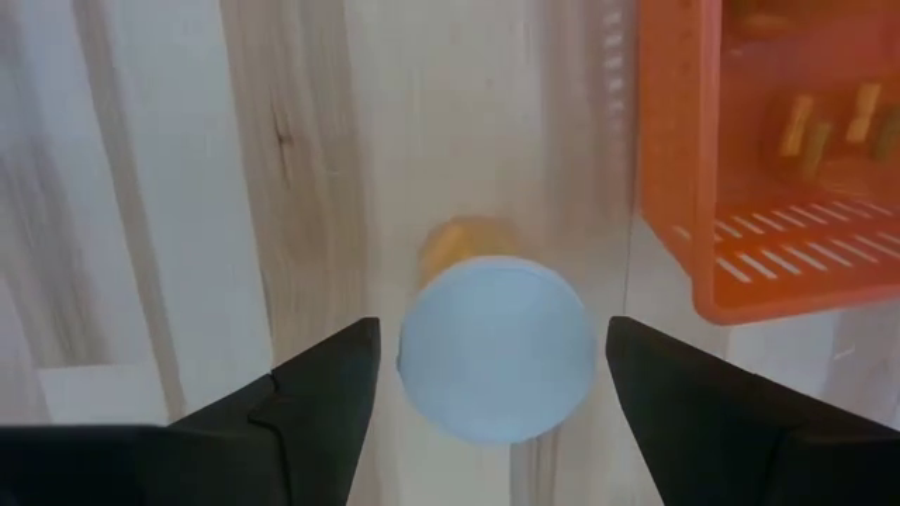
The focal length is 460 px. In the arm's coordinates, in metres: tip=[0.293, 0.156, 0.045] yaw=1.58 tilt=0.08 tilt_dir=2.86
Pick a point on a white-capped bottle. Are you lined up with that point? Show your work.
White-capped bottle: pixel (491, 345)
Spot straight below the gripper: (496, 332)
Gap right in the picture ~ -0.002 m
Gap up in the picture ~ 0.002 m
Picture right, in the arm's axes = (cos(yaw), sin(yaw)) = (cos(1.58), sin(1.58)) = (-0.009, 1.000)
Picture up, in the arm's axes = (-sin(yaw), cos(yaw)) = (-1.000, -0.009)
Move = gap right * picture right + gap up * picture up = -0.002 * (-0.009, 1.000) + 0.002 * (-1.000, -0.009) = (-0.002, -0.002) m
Goal = tip + move = (0.293, 0.156) + (-0.002, -0.002) = (0.291, 0.154) m
Length of the move = sqrt((-0.002)**2 + (-0.002)**2) = 0.003 m
Lined up (within 0.02 m)? 0.003 < 0.02, so yes
